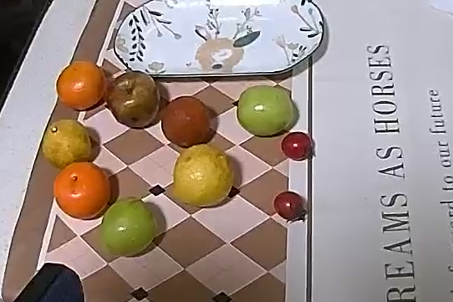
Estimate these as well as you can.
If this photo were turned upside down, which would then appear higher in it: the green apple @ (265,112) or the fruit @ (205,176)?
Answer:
the fruit
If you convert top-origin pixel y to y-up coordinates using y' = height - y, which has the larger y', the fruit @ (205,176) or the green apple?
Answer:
the green apple
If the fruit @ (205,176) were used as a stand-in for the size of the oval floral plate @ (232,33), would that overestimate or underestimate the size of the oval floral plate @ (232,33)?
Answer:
underestimate
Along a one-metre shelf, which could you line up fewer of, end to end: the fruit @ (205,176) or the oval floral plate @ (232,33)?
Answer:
the oval floral plate
